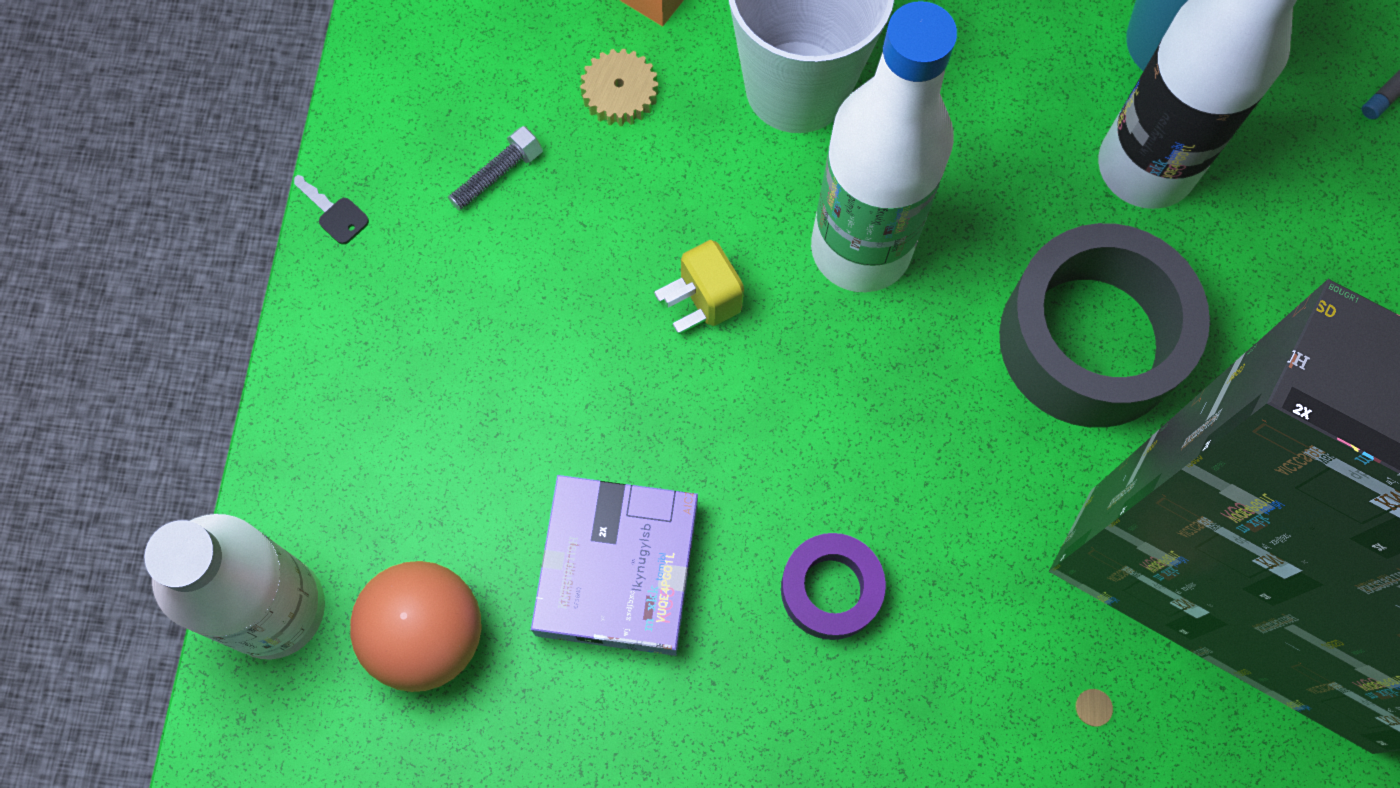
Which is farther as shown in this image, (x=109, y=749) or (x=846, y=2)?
(x=109, y=749)

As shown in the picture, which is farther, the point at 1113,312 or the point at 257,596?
the point at 1113,312

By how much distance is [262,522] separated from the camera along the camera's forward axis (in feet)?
2.585

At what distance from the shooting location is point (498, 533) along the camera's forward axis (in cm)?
78.7

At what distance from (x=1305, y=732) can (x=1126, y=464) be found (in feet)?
0.601

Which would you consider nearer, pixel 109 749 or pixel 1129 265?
pixel 1129 265

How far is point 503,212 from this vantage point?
0.845m

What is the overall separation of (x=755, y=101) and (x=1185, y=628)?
0.383 metres

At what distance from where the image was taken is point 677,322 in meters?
0.811

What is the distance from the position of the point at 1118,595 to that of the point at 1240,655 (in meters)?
0.066

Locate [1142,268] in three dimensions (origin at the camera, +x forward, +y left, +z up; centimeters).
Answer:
(79.9, -24.8, 7.0)

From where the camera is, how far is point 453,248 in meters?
0.838

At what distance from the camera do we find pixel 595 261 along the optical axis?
0.836 metres

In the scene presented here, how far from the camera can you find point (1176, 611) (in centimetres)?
72.3

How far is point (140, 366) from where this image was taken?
68.00 inches

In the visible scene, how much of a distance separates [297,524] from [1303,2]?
68.7cm

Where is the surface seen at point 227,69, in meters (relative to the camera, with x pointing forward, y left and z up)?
(1.851, 0.613, 0.421)

